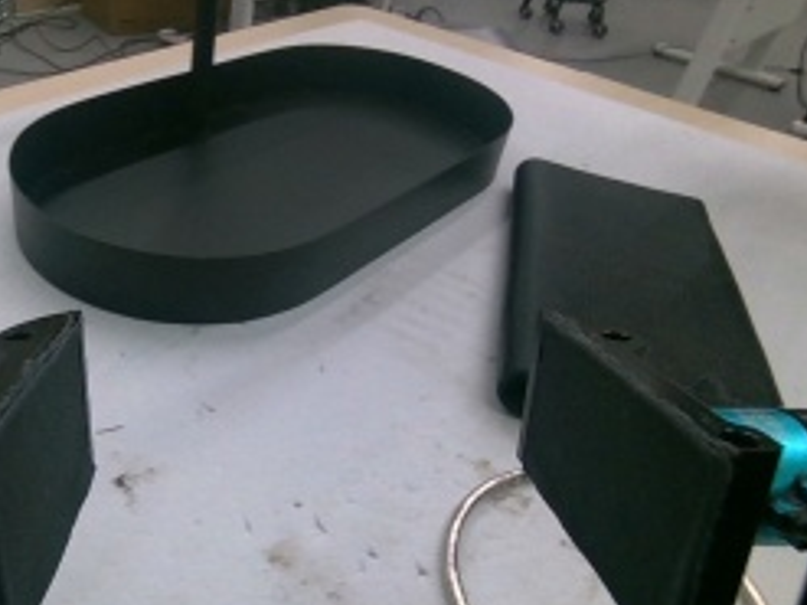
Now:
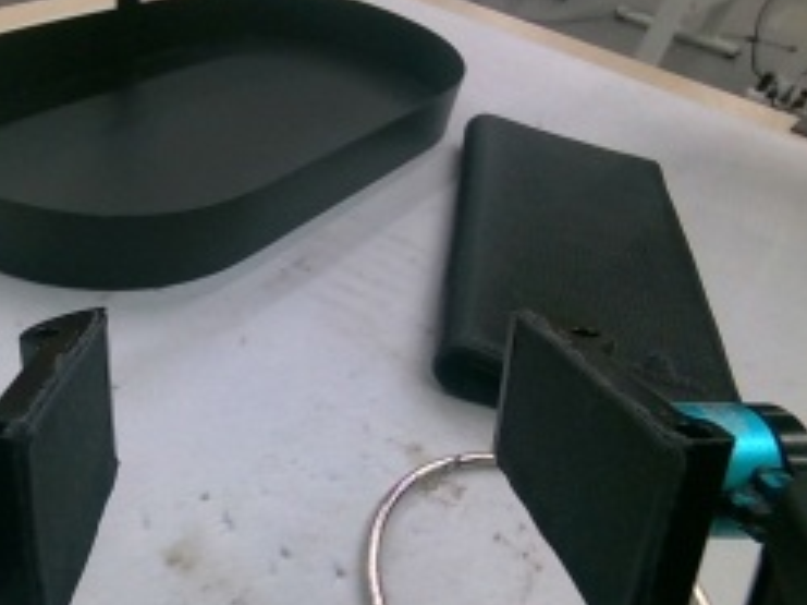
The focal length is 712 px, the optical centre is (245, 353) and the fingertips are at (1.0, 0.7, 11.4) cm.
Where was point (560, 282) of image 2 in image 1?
[612, 313]
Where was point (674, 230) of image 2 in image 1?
[720, 264]
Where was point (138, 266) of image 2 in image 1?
[224, 302]
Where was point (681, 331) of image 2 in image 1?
[730, 357]
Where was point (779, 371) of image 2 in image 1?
out of view
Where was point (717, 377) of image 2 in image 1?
[766, 399]
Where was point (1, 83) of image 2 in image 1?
[93, 140]
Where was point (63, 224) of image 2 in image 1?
[162, 265]
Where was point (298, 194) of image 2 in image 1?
[366, 236]
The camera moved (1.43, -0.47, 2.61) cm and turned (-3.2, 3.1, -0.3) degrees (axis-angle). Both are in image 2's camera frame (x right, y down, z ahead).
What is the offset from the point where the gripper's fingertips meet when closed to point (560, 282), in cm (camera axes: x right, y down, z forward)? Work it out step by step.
In image 1: (612, 313)
Lens distortion: small
Corrected for the turn = (612, 313) rotated by (3.2, -3.1, 0.3) degrees = (566, 276)
Parallax in x = 566 − 560 = 6 px, too small to triangulate
Depth ≈ 24.4 cm
Right of the camera = (x − centre x) × depth ÷ focal length = (560 − 245) × 24.4 ÷ 712 = 10.8 cm
Down from the camera = (y − centre y) × depth ÷ focal length = (282 − 353) × 24.4 ÷ 712 = -2.4 cm
From the fingertips = (right, down, depth) − fingertips = (10.8, -2.4, 24.4) − (1.0, 0.7, 11.4) = (9.8, -3.1, 13.0) cm
Would the fingertips close on that exact spot? no
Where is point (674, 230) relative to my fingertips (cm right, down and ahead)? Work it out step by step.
In image 1: (720, 264)
Lens distortion: small
Corrected for the turn = (720, 264) rotated by (3.2, -3.1, 0.3) degrees = (670, 229)
Parallax in x = 670 − 674 = -4 px, too small to triangulate
Depth ≈ 28.2 cm
Right of the camera ≈ 17.2 cm
Down from the camera ≈ -4.9 cm
From the fingertips = (right, down, depth) − fingertips = (17.2, -4.9, 28.2) − (1.0, 0.7, 11.4) = (16.2, -5.6, 16.8) cm
Would the fingertips close on that exact spot? no
